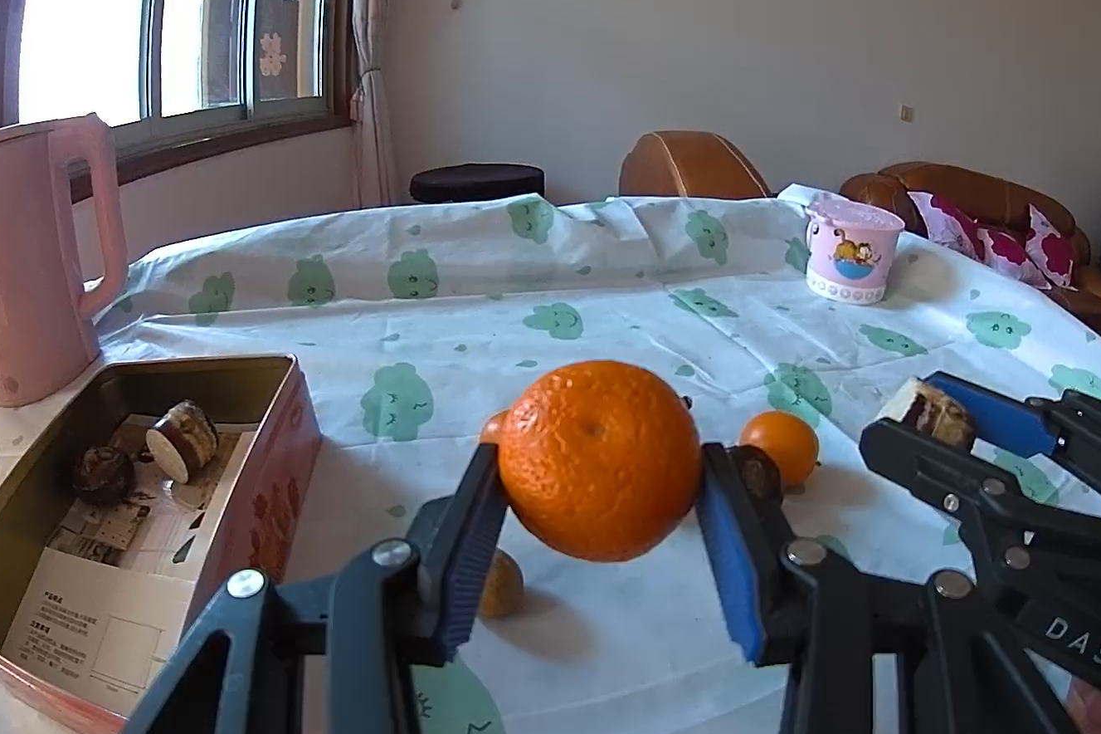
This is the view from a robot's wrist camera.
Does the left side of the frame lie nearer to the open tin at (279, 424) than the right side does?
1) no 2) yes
2) yes

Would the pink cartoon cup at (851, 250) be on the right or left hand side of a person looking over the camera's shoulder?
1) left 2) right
2) right

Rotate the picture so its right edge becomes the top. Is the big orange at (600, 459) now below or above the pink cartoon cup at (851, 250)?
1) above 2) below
2) below

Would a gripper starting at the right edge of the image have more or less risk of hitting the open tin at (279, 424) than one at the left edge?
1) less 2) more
1) less

